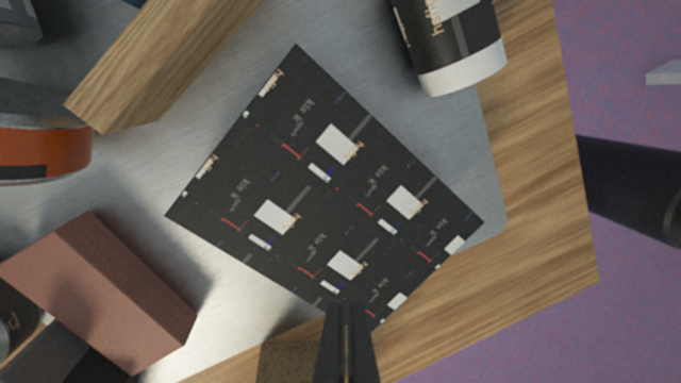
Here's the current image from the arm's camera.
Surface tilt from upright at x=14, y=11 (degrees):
1°
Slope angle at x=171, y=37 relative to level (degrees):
0°
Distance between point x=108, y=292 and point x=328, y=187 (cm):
16.9 cm
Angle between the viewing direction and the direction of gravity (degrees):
21°
